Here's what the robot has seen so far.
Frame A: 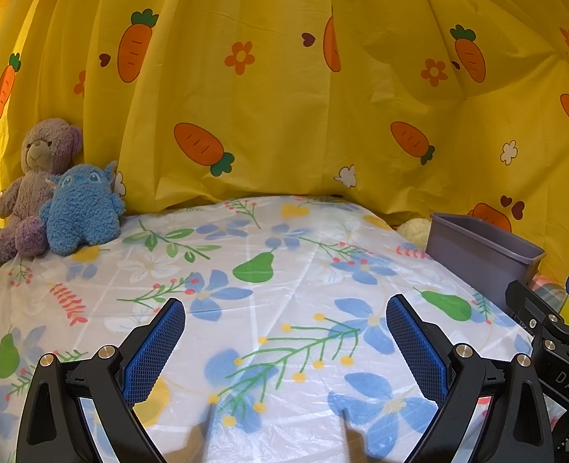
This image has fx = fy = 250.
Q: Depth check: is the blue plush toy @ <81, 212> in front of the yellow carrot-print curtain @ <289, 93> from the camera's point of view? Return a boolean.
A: True
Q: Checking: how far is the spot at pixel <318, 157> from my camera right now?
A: 0.530 metres
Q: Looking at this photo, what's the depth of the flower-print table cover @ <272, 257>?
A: 0.401 metres
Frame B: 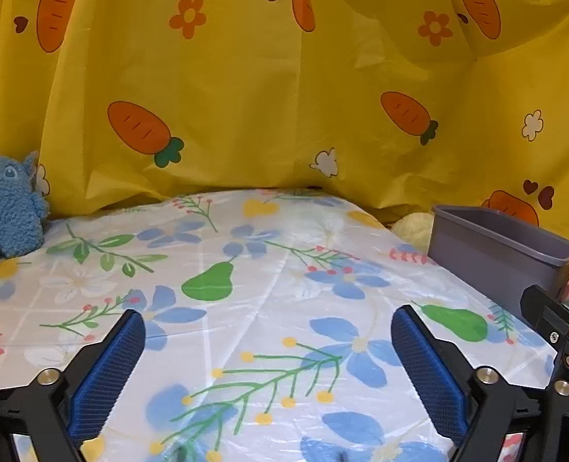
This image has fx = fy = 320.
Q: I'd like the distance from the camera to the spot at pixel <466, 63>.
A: 0.580 metres
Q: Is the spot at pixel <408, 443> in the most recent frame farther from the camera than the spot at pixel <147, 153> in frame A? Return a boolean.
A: False
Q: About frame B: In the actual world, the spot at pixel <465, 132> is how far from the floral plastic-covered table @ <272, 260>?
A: 0.584 metres
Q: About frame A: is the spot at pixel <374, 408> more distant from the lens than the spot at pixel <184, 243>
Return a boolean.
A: False
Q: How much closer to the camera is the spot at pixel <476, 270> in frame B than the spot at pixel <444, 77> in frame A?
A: 0.117 metres
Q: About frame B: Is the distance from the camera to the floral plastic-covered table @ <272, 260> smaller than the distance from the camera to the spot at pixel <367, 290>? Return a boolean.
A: False
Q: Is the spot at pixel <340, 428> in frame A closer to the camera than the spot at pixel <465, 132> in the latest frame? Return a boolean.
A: True
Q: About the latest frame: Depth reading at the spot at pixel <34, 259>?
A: 0.351 metres
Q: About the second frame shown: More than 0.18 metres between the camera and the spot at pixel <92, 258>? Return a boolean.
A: True
